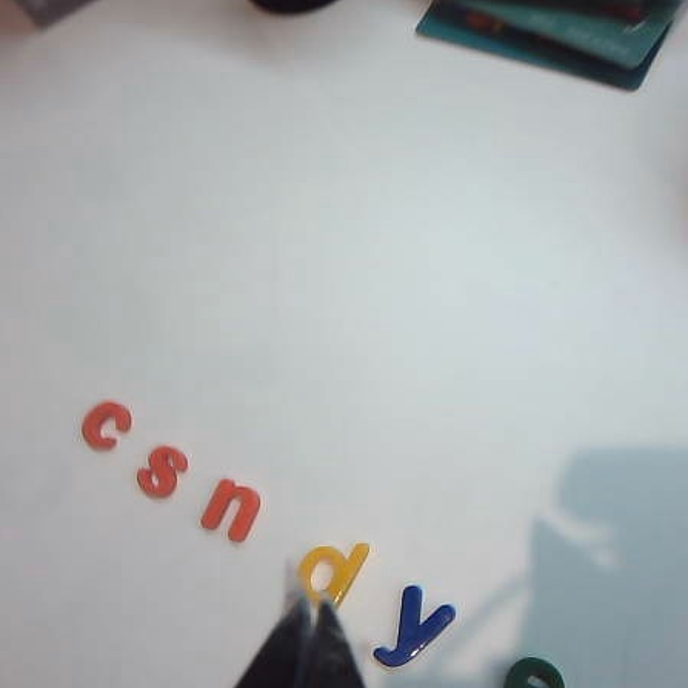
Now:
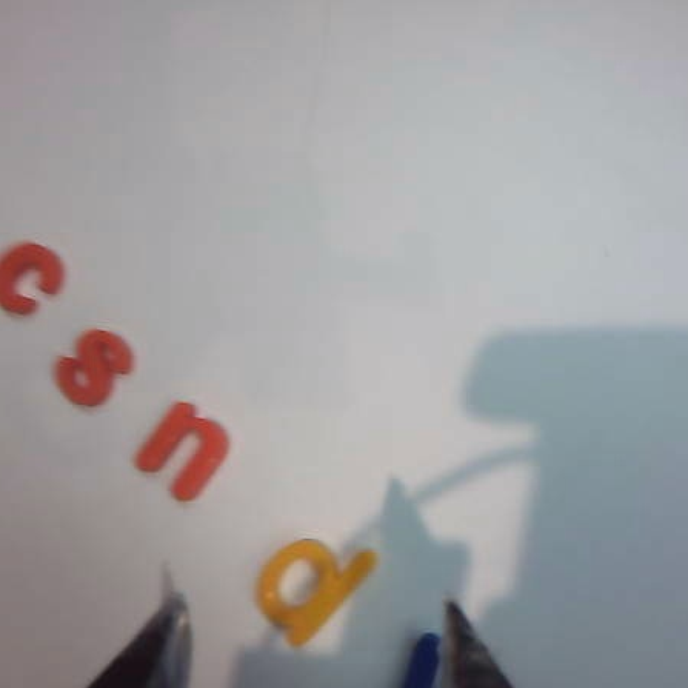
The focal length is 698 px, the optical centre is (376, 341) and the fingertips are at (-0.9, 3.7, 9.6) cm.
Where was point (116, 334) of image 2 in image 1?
[174, 448]
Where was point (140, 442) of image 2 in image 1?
[201, 510]
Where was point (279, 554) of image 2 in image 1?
[305, 561]
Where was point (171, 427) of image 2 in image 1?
[220, 496]
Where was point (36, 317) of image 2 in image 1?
[115, 449]
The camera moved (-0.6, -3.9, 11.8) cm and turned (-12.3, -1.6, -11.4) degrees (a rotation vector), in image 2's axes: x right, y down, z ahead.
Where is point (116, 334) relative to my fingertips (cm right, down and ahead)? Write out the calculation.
Same point in image 1: (174, 448)
Lens distortion: small
Corrected for the turn = (174, 448) rotated by (12.3, 1.6, 11.4) degrees = (193, 258)
Parallax in x = 193 − 116 = 77 px
Pixels from centre = 193 − 376 = -183 px
Depth = (focal length × move right − pixels from centre × move ahead) / parallax = (698 × (-0.6) − (-183) × 11.8) / 77 = (-418.8 − (-2159.4)) / 77 = 1740.6 / 77 = 22.6 cm
Right of the camera = (x − centre x) × depth / focal length = (116 − 376) × 22.6 / 698 = -8.4 cm
Down from the camera = (y − centre y) × depth / focal length = (334 − 341) × 22.6 / 698 = -0.2 cm
From the fingertips = (right, down, depth) − fingertips = (-8.4, -0.2, 22.6) − (-0.9, 3.7, 9.6) = (-7.5, -3.9, 13.0) cm
Is that point where the fingertips would close? no
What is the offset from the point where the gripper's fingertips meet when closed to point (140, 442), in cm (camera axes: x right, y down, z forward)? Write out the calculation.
Same point in image 1: (201, 510)
Lens distortion: small
Corrected for the turn = (201, 510) rotated by (12.3, 1.6, 11.4) degrees = (211, 323)
Parallax in y = 323 − 442 = -119 px
Pixels from centre = 323 − 341 = -18 px
Depth = (focal length × move down − pixels from centre × move ahead) / parallax = (698 × (-3.9) − (-18) × 11.8) / (-119) = (-2722.2 − (-212.4)) / (-119) = -2509.8 / (-119) = 21.1 cm
Right of the camera = (x − centre x) × depth / focal length = (140 − 376) × 21.1 / 698 = -7.1 cm
Down from the camera = (y − centre y) × depth / focal length = (442 − 341) × 21.1 / 698 = 3.1 cm
From the fingertips = (right, down, depth) − fingertips = (-7.1, 3.1, 21.1) − (-0.9, 3.7, 9.6) = (-6.2, -0.6, 11.5) cm
Is that point where the fingertips would close? no
